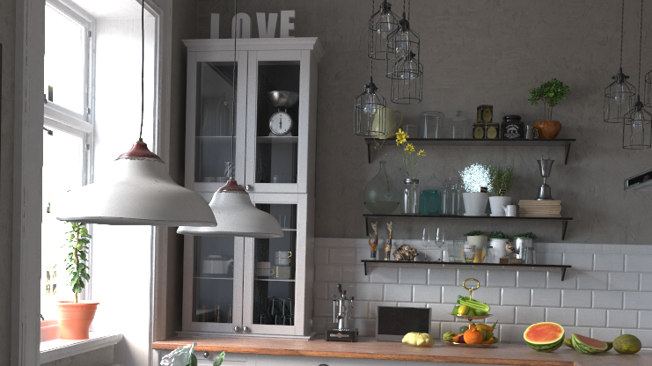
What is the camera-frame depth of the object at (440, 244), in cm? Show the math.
Opposite edges: (441, 227), (439, 260)
Actual span parallel to the image plane ≈ 21.5 cm
Apparent span = √((441 − 439)² + (260 − 227)²) = 33 px
Focal length ≈ 780 px
Distance = focal length × actual span ÷ apparent span = 780 × 21.5 ÷ 33 = 508.2 cm
